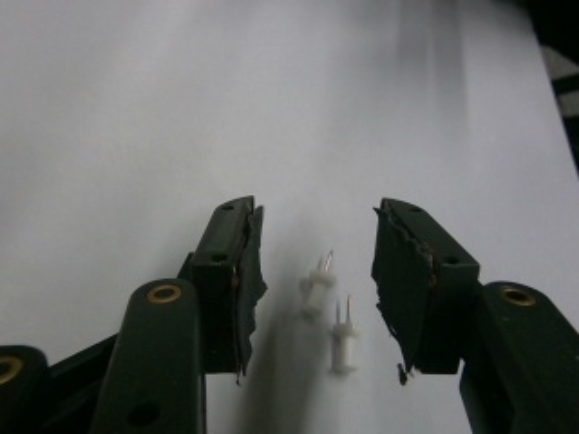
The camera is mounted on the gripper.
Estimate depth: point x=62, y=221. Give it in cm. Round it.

Estimated at 12 centimetres.

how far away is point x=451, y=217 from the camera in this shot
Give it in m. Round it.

0.16 metres from the camera.

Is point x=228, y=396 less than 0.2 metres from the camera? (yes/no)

yes

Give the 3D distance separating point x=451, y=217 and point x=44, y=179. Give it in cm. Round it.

I get 15 centimetres.

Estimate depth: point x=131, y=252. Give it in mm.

Approximately 119 millimetres.

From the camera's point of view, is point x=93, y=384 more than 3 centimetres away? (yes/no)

yes

